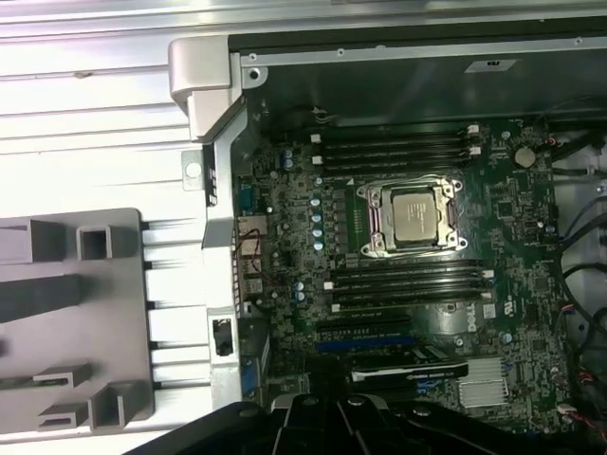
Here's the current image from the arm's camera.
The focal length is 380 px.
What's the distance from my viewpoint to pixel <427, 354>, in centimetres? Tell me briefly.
Looking through the camera, pixel <427, 354> is about 30.5 cm away.
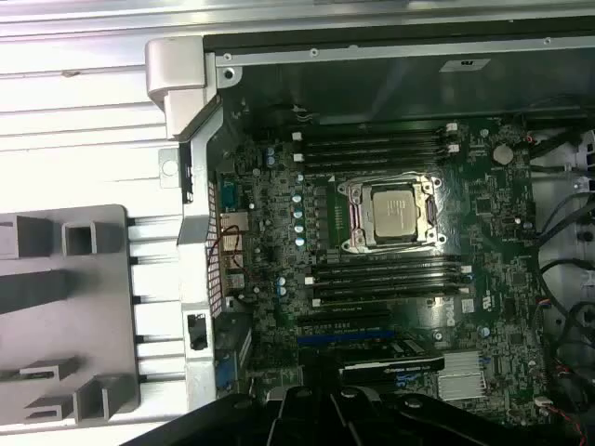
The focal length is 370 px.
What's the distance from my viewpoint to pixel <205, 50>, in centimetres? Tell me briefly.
Looking through the camera, pixel <205, 50> is about 21.0 cm away.
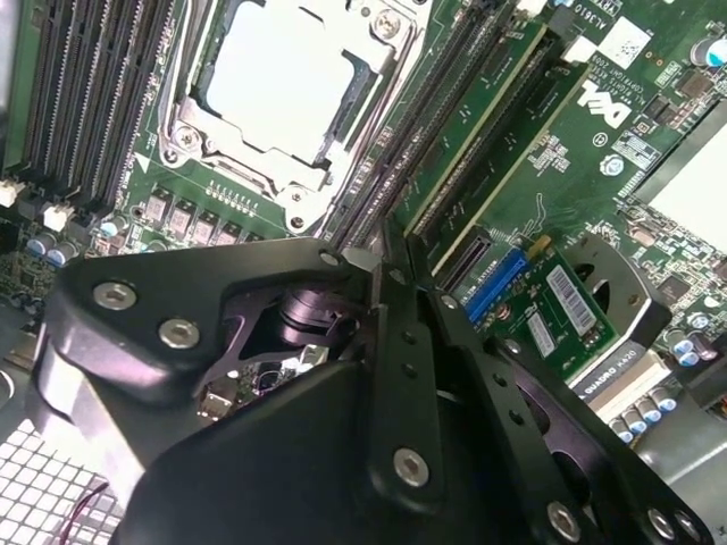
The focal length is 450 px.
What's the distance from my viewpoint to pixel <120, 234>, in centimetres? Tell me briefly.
Looking through the camera, pixel <120, 234> is about 19.6 cm away.
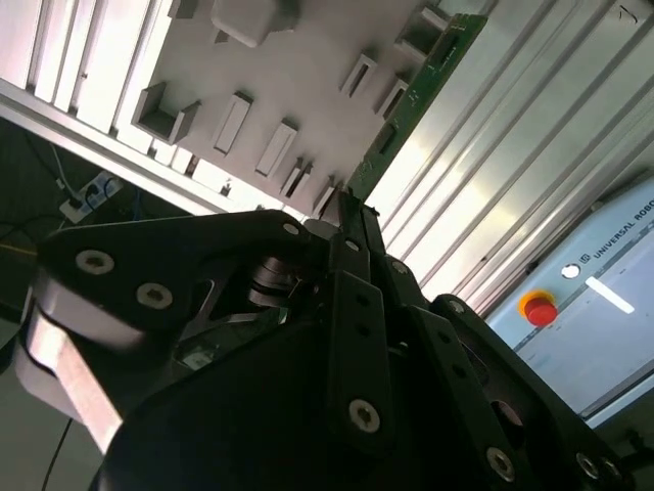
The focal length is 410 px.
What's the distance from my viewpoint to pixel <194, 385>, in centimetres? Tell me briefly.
Looking through the camera, pixel <194, 385> is about 6.5 cm away.
